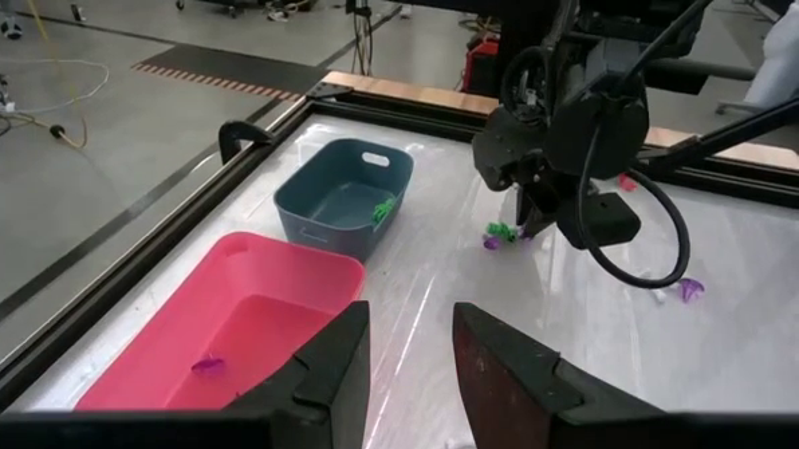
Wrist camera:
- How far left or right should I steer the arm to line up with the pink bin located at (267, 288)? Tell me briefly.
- 10.7 centimeters to the left, roughly.
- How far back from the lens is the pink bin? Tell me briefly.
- 39.0 centimeters or so.
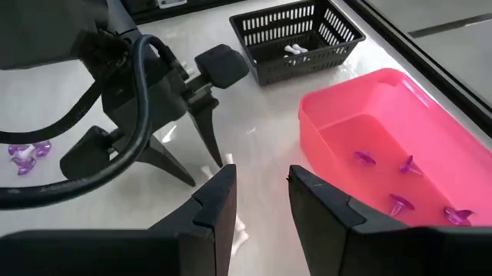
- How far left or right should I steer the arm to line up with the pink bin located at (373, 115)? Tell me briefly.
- 14.8 centimeters to the right, roughly.
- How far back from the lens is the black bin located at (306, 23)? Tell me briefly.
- 39.2 centimeters or so.
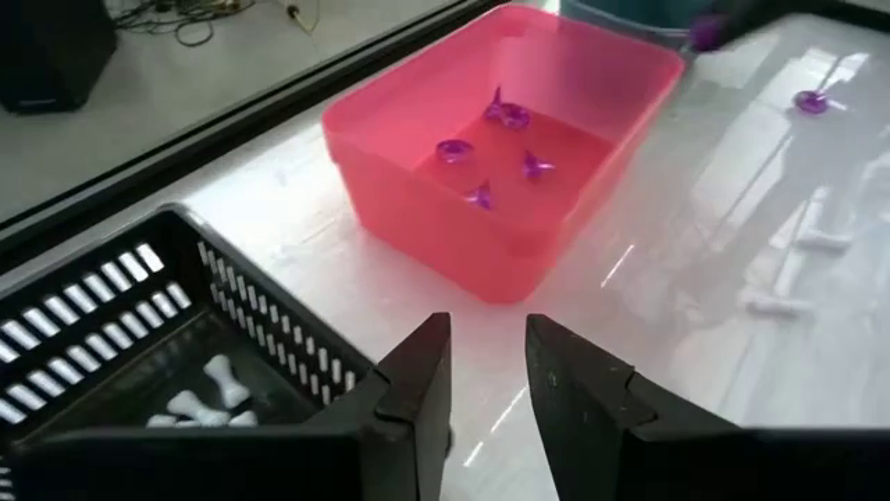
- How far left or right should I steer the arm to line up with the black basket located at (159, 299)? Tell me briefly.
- 13.8 centimeters to the left, roughly.
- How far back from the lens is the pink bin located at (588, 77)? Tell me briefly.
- 29.8 centimeters or so.
